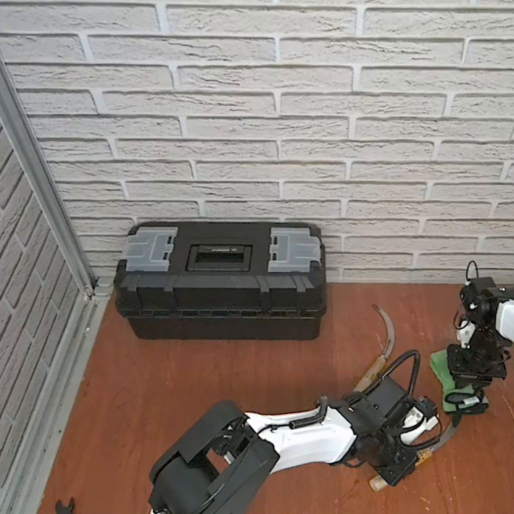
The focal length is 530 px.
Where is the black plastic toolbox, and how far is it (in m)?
(175, 279), 0.997 m
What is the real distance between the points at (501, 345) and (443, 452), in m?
0.230
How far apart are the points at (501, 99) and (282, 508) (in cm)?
81.9
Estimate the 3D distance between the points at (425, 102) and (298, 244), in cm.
34.9
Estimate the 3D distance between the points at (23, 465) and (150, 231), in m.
0.515
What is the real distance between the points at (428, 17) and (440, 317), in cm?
58.6
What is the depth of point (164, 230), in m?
1.086
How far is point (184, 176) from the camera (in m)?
1.056
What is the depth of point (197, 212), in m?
1.128
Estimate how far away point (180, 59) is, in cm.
88.3
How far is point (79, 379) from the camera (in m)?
1.082
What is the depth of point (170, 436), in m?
0.990
